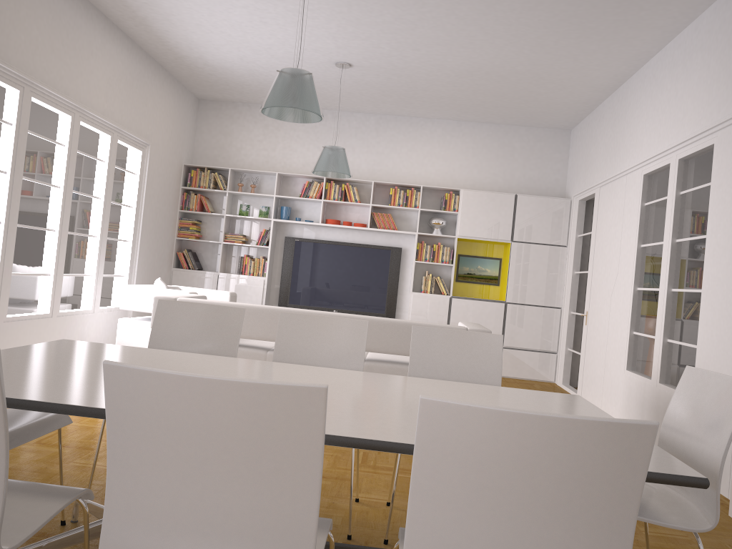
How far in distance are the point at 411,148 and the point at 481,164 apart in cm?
102

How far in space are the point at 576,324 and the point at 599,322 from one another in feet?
4.68

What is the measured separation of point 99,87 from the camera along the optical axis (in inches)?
250

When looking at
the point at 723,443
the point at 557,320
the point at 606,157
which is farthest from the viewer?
the point at 557,320

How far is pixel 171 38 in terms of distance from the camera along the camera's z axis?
6801 millimetres

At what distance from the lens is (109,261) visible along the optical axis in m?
7.05

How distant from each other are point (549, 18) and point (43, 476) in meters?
5.00

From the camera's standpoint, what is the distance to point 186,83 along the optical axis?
8.52 meters

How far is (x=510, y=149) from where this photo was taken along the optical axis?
897 cm

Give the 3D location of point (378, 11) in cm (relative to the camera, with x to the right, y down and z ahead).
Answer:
(11, -221, 560)

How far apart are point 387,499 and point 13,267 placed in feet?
12.6

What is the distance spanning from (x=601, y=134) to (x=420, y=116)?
2.59m

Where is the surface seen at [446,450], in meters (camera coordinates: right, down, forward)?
(0.16, 0.39, 1.29)

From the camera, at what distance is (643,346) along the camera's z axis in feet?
18.6

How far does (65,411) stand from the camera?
1.75 m

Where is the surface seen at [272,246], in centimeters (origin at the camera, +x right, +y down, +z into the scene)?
(-131, -21, 887)

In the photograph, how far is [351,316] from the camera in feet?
15.9

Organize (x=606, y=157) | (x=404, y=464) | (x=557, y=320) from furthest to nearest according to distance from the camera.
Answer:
(x=557, y=320) → (x=606, y=157) → (x=404, y=464)

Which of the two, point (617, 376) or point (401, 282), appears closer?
point (617, 376)

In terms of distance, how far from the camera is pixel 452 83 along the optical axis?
7.40m

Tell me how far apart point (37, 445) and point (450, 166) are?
6.64m

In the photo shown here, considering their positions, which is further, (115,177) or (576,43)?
(115,177)

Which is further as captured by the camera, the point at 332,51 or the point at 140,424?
the point at 332,51
